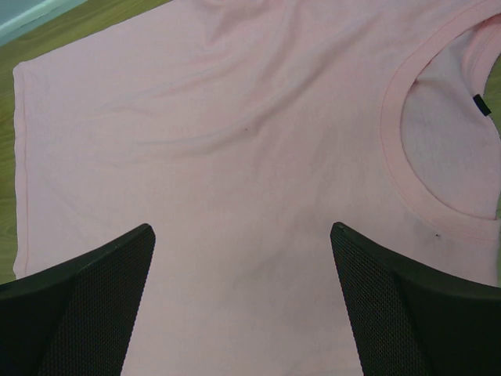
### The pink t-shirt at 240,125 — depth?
approximately 12.3 inches

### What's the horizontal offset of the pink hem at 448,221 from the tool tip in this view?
right 6.2 inches

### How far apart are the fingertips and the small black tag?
approximately 8.5 inches

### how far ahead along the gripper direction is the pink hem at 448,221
approximately 2.0 inches

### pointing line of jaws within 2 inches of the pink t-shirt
no

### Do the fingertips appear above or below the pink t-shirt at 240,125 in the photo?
below

